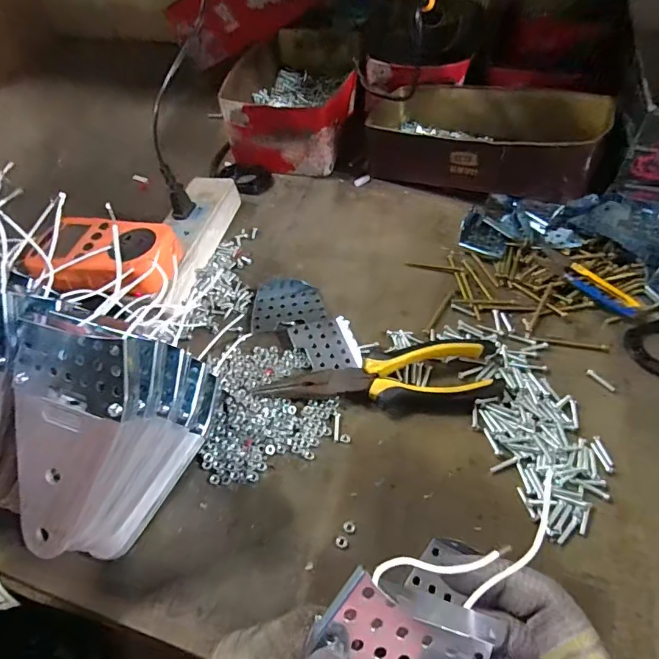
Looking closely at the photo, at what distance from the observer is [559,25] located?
0.535 meters

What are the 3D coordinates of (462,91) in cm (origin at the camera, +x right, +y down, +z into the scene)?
(15.9, -28.4, 54.5)

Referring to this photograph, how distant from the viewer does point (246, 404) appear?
36.4cm

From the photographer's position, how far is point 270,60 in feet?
2.026

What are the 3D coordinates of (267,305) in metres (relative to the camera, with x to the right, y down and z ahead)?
(-0.058, -0.022, 0.425)

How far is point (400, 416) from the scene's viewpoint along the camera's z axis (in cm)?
35.8

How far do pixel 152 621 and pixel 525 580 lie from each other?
221 millimetres

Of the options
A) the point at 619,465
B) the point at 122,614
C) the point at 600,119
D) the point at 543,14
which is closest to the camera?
the point at 122,614

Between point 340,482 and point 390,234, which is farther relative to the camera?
point 390,234

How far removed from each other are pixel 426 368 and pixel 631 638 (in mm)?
209

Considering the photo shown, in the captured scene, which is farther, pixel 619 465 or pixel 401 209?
pixel 401 209

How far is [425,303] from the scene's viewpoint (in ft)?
1.390

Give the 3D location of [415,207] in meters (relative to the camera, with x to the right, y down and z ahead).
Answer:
(0.097, -0.136, 0.513)

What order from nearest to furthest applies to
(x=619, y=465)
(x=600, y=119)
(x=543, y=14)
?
(x=619, y=465), (x=600, y=119), (x=543, y=14)

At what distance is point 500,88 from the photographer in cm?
52.8

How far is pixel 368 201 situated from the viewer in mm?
521

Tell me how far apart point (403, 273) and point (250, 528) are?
0.268 metres

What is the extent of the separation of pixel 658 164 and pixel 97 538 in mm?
533

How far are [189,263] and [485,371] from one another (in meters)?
0.283

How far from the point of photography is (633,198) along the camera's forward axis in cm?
42.9

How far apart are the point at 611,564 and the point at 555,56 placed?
1.679 feet

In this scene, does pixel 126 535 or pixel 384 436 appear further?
pixel 384 436

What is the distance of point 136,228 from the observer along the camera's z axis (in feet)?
1.325
